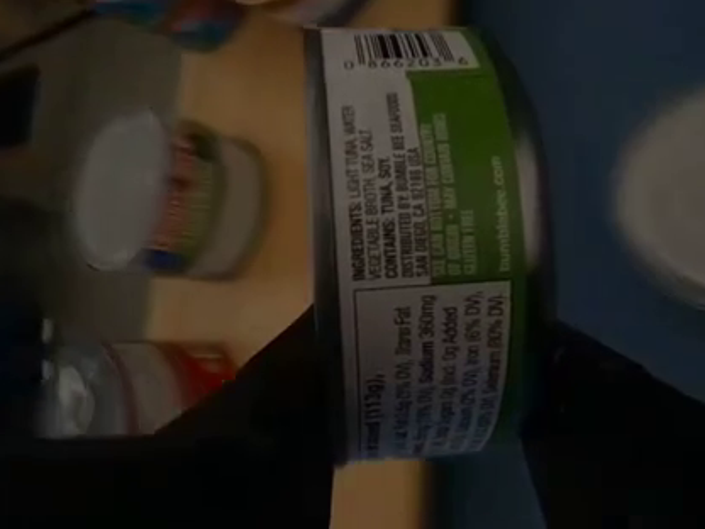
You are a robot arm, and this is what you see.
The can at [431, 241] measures 0.032 m across.
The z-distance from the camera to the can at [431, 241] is 0.074 m.
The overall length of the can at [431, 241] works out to 0.067 m.
